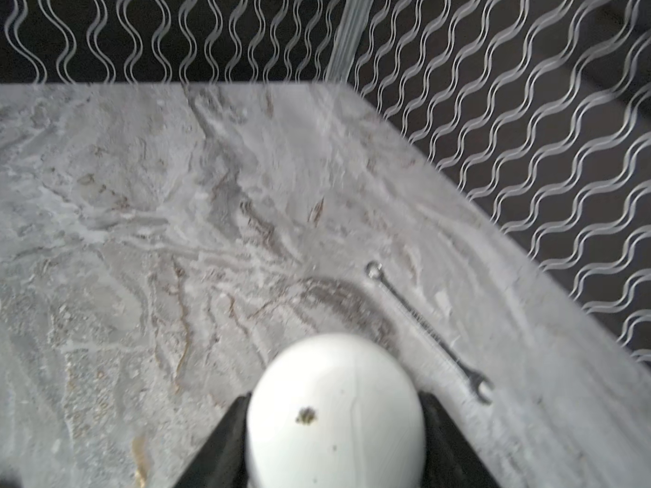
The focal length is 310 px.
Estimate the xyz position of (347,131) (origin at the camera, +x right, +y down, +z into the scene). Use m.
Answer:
(0.040, -0.191, 0.556)

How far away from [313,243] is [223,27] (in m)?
0.410

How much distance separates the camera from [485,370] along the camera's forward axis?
1.094ft

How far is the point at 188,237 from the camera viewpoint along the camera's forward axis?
0.320m

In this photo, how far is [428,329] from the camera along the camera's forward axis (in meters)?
0.342

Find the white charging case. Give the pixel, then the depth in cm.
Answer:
[335,443], 7.7 cm

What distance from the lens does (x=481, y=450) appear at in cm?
28.0

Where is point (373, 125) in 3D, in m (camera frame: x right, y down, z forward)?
(0.093, -0.215, 0.598)

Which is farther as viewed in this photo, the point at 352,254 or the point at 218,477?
the point at 352,254

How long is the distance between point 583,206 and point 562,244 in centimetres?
6.4

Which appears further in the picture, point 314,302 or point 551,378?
point 551,378

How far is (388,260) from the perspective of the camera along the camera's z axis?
388 millimetres

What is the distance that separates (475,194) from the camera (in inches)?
22.62

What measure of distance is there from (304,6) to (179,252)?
52.1 centimetres

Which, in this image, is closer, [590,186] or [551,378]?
[551,378]

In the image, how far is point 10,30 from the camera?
0.384m

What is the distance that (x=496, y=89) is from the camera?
50.6 centimetres

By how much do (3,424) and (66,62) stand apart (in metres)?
0.448
